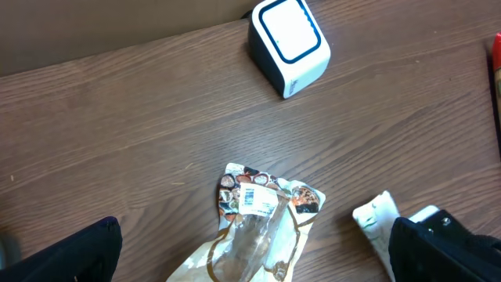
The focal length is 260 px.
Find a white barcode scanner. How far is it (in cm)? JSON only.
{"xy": [290, 48], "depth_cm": 35.1}
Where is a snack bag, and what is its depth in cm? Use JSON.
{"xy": [270, 206], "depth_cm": 31.9}
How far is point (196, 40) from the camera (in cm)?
42.3
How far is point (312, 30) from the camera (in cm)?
36.0
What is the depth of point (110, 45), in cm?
40.0
